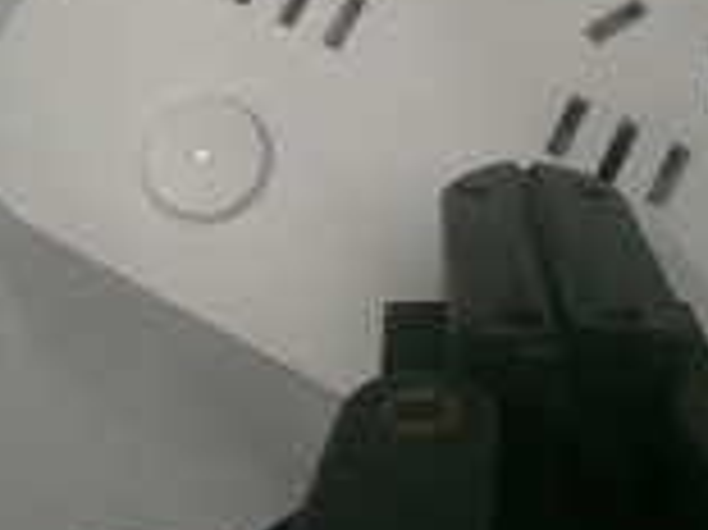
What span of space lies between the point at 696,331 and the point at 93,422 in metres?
0.095

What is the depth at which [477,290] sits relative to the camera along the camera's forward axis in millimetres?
79

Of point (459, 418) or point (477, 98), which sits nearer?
point (459, 418)

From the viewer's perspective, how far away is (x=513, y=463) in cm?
7.6

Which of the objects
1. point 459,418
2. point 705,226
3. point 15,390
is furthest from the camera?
point 15,390

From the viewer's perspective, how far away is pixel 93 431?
14.7 cm

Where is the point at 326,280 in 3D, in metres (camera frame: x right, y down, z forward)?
(-0.003, 0.002, 0.114)

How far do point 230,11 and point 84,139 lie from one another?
2.3cm

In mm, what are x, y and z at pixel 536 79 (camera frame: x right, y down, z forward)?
(22, -22, 115)

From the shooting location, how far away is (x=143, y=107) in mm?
119

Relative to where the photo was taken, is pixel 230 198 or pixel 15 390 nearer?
pixel 230 198

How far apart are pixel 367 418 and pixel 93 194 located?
60 millimetres

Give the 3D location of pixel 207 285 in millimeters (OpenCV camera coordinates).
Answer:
(-17, 2, 116)

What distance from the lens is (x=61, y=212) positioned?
0.119m

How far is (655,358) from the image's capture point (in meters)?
0.074

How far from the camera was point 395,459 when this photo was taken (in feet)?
0.220

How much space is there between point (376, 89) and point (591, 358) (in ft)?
0.175

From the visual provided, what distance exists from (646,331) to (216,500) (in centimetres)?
8.6

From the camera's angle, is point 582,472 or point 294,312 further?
point 294,312

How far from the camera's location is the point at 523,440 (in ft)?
0.248

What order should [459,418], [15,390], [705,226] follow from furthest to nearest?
[15,390] > [705,226] > [459,418]

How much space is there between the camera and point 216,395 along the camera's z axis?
14.6cm
